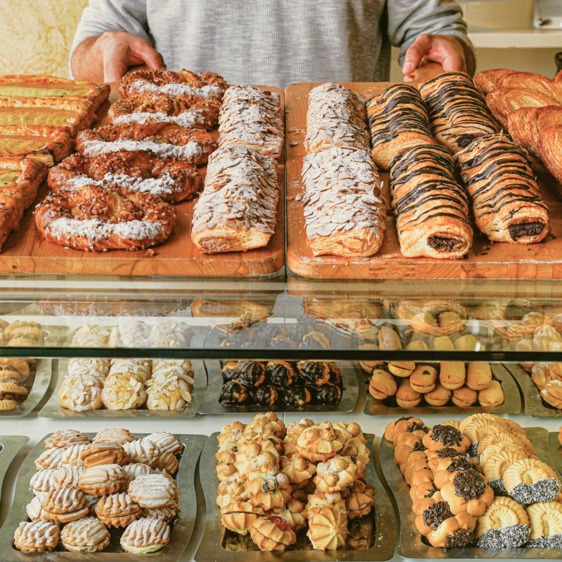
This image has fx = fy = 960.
**Question:** Determine the additional camera distance of the baking tray at pixel (139, 413) over the spot at (48, 321). In centimeters, please. Just the number.
**Answer:** 24.8

**Question:** What distance separates the baking tray at pixel (139, 413) from the spot at (139, 182), in centimeters? Just the number.
**Answer:** 24.2

**Question:** The danish pastry at pixel (104, 223): more than 55 centimeters from the lens or not?
**Answer:** yes

**Question:** In three-dimensional space, how far apart are the chocolate-drizzled pastry roll at pixel (429, 204) and the danish pastry at pixel (104, 223), in centimeters? Just the number.
**Answer:** 29.6

**Question:** Which is farther out, the spot at (139, 182) or the spot at (408, 352)?
**Answer:** spot at (139, 182)

